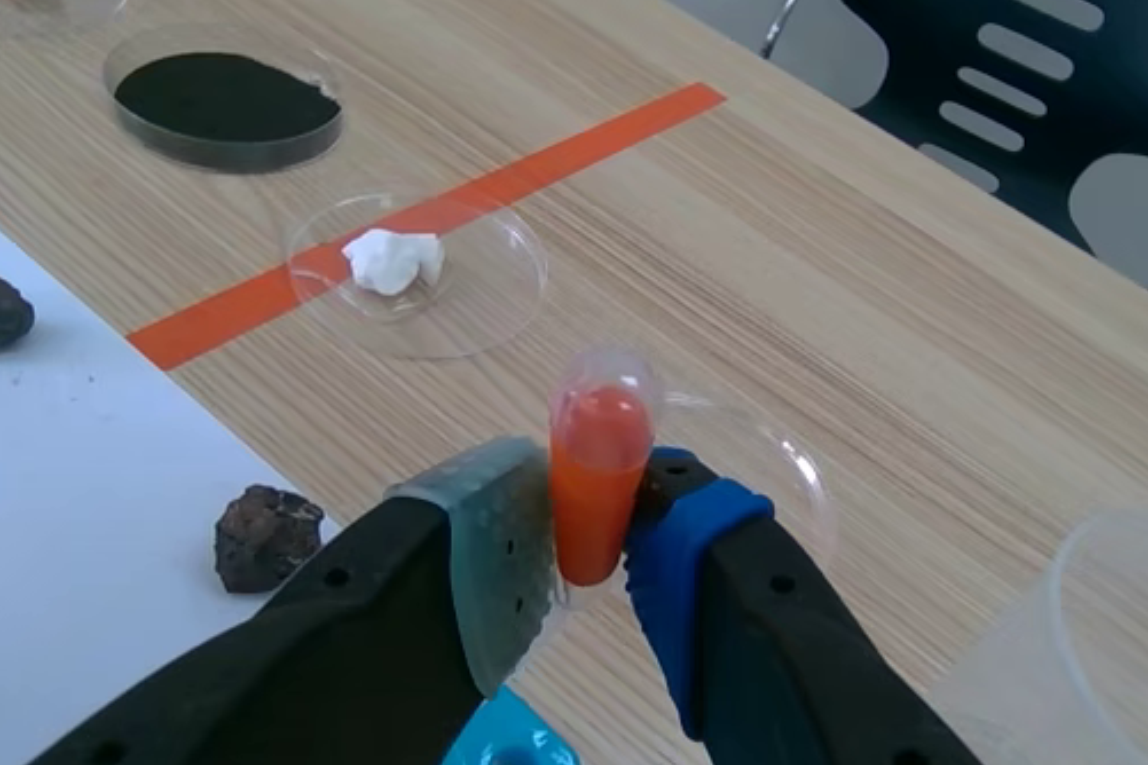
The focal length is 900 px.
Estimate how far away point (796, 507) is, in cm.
30.5
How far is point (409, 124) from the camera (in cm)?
38.7
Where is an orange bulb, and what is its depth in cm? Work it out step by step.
Position in the image: (594, 489)
Opposite edges: (548, 484), (640, 484)
Size in the image = 640 - 548 = 92 px
Actual size ≈ 1.1 cm
Depth = focal length × actual size / size in the image = 900 × 1.1 / 92 = 10.8 cm
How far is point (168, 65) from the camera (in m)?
0.366
